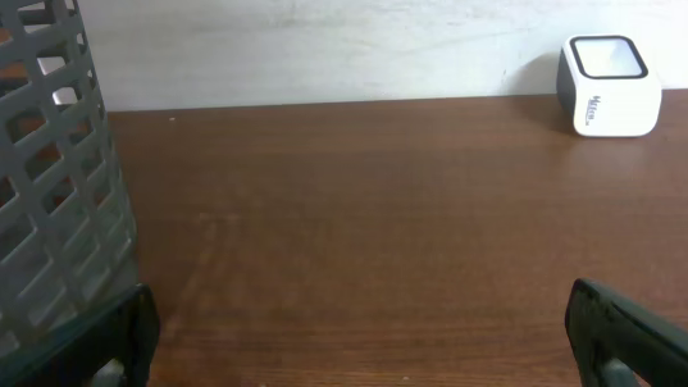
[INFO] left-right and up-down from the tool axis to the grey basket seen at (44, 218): Left: 17 cm; down: 6 cm
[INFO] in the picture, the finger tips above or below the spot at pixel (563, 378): Above
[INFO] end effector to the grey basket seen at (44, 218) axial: 12 cm
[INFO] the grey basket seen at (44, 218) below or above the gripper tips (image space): Above
